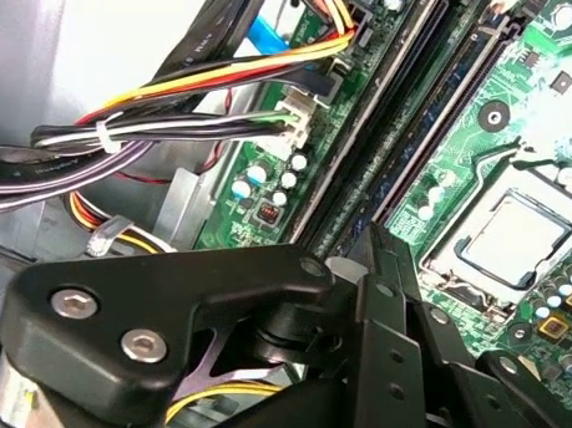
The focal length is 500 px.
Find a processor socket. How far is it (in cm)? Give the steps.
Location: (516, 227)
Endpoints: (453, 294), (557, 184)
Size in the image = √((557 - 453)² + (294 - 184)²) = 151 px
Physical size ≈ 6.5 cm
Distance from the camera = focal length × physical size / size in the image = 500 × 6.5 / 151 = 21.5 cm
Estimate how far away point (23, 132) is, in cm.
22.6
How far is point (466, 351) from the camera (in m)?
0.122
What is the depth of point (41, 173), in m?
0.150
